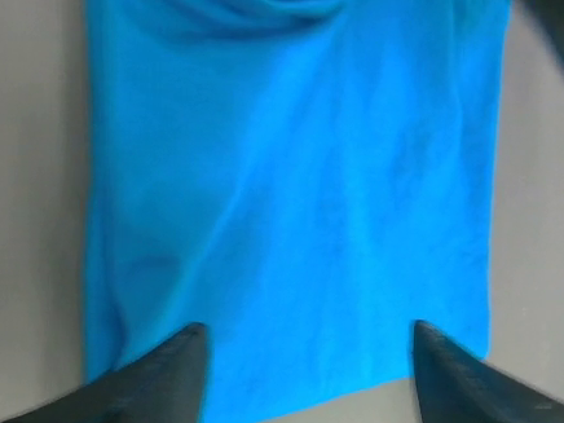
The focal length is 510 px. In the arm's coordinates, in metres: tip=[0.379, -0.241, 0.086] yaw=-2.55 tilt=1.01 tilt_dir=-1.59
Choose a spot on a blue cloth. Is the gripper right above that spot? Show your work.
Blue cloth: pixel (295, 110)
Spot straight below the gripper: (223, 313)
Gap right in the picture: about 0.035 m
Gap up in the picture: about 0.077 m
Picture right, in the arm's axes = (cos(yaw), sin(yaw)) = (cos(-2.55), sin(-2.55)) = (-0.830, -0.558)
Picture up, in the arm's axes = (-sin(yaw), cos(yaw)) = (0.558, -0.830)
Move = gap right * picture right + gap up * picture up = 0.035 * (-0.830, -0.558) + 0.077 * (0.558, -0.830) = (0.014, -0.083) m
New position = tip + move = (0.379, -0.241) + (0.014, -0.083) = (0.393, -0.324) m
Length of the move = sqrt(0.014^2 + (-0.083)^2) = 0.084 m
Lined up (within 0.02 m)? 0.084 >= 0.02, so no
